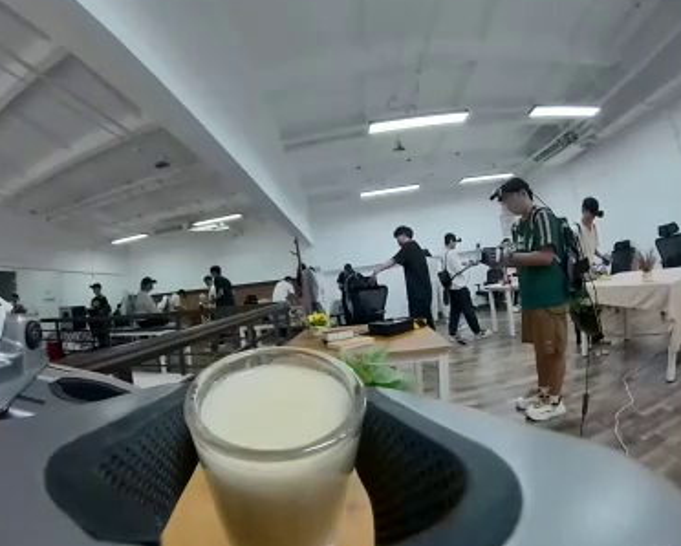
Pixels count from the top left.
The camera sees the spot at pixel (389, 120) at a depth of 2965 millimeters.
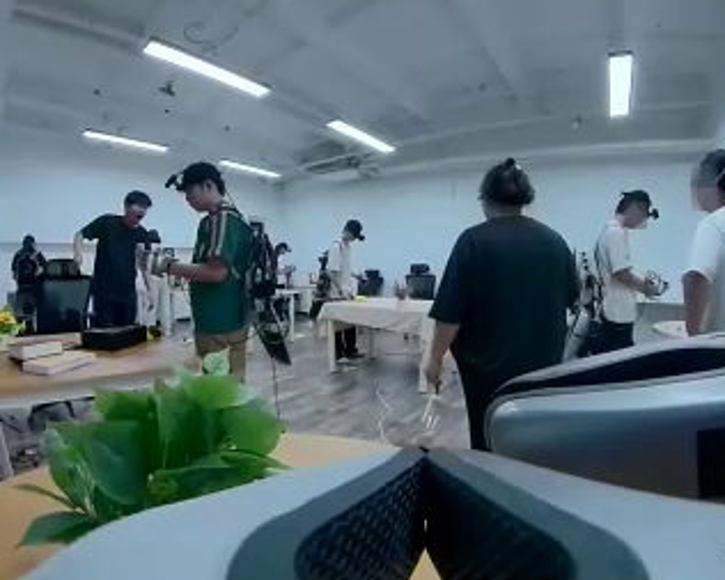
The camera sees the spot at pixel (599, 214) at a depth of 3953 millimeters.
